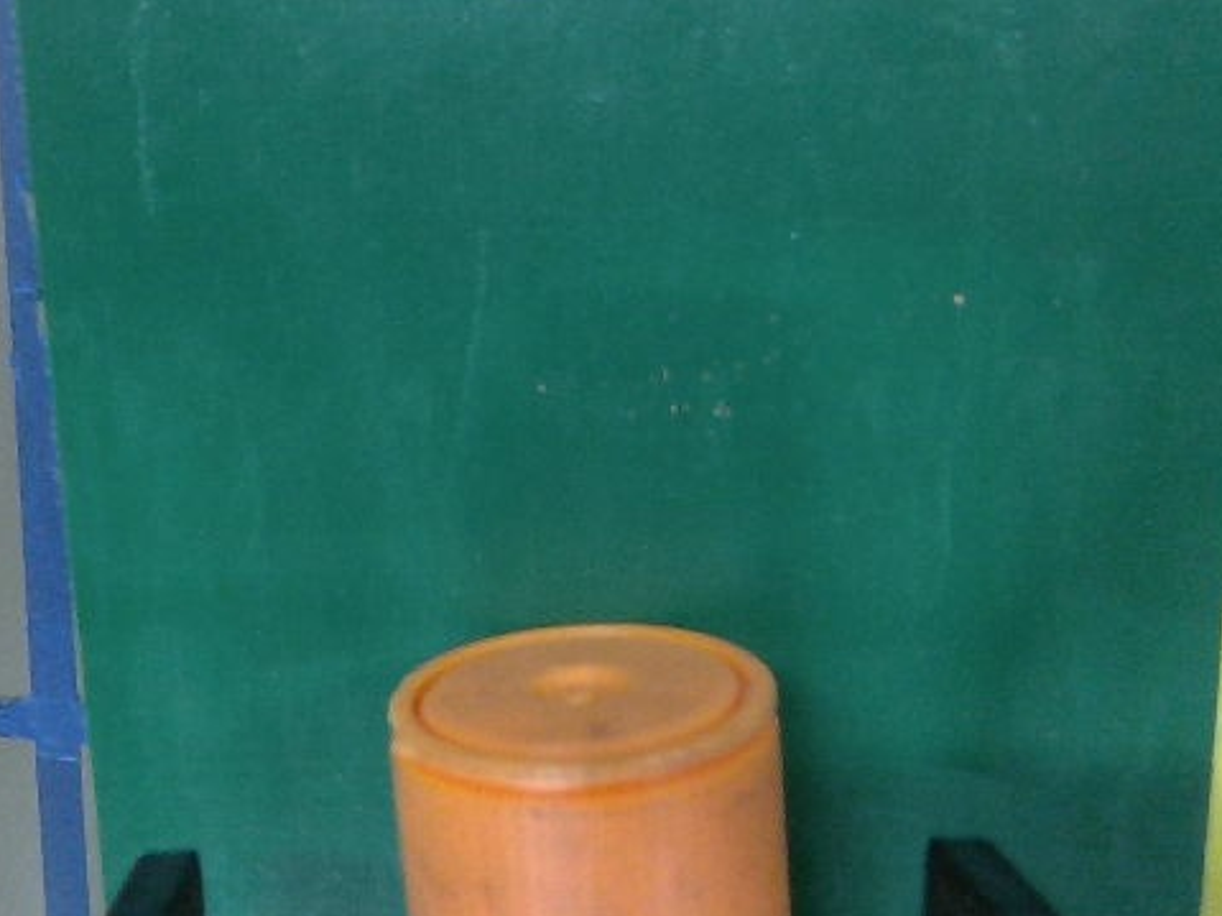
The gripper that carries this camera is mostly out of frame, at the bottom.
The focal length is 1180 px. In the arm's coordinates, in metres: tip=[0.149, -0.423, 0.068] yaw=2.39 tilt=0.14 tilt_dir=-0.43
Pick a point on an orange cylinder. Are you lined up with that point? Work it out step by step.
Orange cylinder: at (585, 766)
Where the gripper would land: (559, 881)
Offset right in the image ≈ 0.005 m
Offset up in the image ≈ 0.029 m
Image right, in the arm's axes = (cos(yaw), sin(yaw)) = (cos(2.39), sin(2.39)) = (-0.731, 0.683)
Image up, in the arm's axes = (-sin(yaw), cos(yaw)) = (-0.683, -0.731)
Move = offset right × image right + offset up × image up = 0.005 × (-0.731, 0.683) + 0.029 × (-0.683, -0.731) = (-0.023, -0.018) m
Goal = tip + move = (0.149, -0.423) + (-0.023, -0.018) = (0.126, -0.441) m
Length of the move = √((-0.023)² + (-0.018)²) = 0.029 m
Lined up (within 0.02 m)? 0.029 ≥ 0.02, so no
